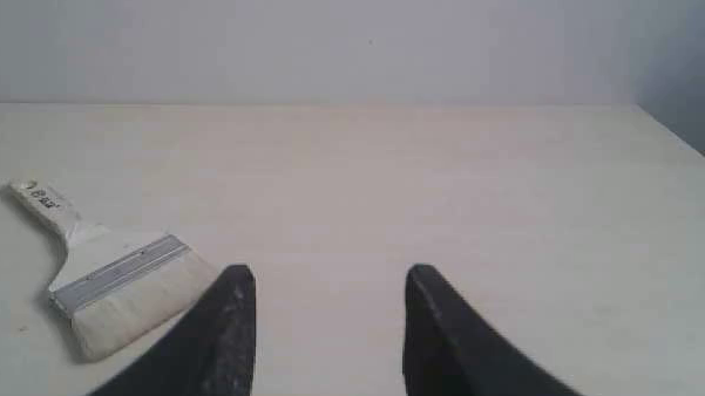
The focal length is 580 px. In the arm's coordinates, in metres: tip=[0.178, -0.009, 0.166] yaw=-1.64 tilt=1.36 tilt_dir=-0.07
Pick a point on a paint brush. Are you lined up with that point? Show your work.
Paint brush: pixel (106, 267)
Spot straight below the gripper: below the image
Offset right in the image ≈ -0.155 m
Offset up in the image ≈ 0.225 m
Image right, in the arm's axes = (cos(yaw), sin(yaw)) = (cos(-1.64), sin(-1.64)) = (-0.069, -0.998)
Image up, in the arm's axes = (-sin(yaw), cos(yaw)) = (0.998, -0.069)
Move = offset right × image right + offset up × image up = -0.155 × (-0.069, -0.998) + 0.225 × (0.998, -0.069) = (0.235, 0.139) m
Target = tip + move = (0.178, -0.009) + (0.235, 0.139) = (0.413, 0.130) m
Length of the move = √(0.235² + 0.139²) = 0.273 m
Lined up (within 0.02 m)? 0.273 ≥ 0.02, so no
